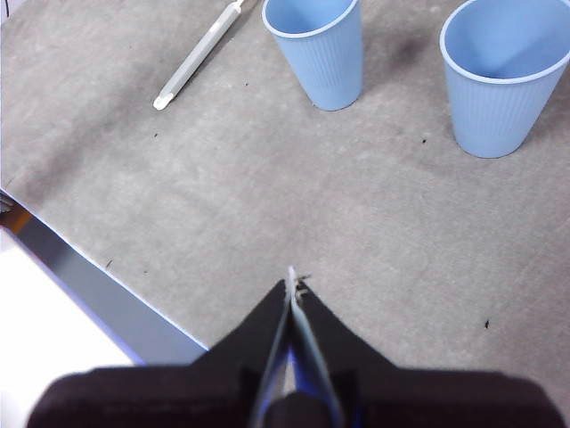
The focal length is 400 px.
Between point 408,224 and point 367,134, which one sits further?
point 367,134

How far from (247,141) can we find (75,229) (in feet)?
0.710

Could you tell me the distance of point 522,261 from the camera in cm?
29.8

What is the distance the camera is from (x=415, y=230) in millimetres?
332

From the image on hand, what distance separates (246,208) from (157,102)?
0.651 feet

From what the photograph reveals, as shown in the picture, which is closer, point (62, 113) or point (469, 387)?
point (469, 387)

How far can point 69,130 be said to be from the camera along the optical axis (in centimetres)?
52.9

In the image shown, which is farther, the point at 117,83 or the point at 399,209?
the point at 117,83

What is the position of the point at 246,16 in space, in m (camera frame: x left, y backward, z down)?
(0.059, -0.518, -0.252)

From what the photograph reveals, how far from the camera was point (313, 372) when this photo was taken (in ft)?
0.293

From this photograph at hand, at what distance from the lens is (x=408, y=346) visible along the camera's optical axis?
0.977 ft

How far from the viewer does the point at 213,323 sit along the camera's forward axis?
0.352 m

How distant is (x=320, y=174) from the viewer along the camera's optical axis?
38.4 cm

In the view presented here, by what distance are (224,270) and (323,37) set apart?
217mm

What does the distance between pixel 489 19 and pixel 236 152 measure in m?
0.255

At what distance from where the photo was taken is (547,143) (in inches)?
12.95

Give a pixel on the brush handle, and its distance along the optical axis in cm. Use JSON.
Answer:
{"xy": [198, 58], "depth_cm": 49.5}

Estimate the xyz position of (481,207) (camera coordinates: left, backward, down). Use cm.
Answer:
(-15.2, -32.4, -0.4)
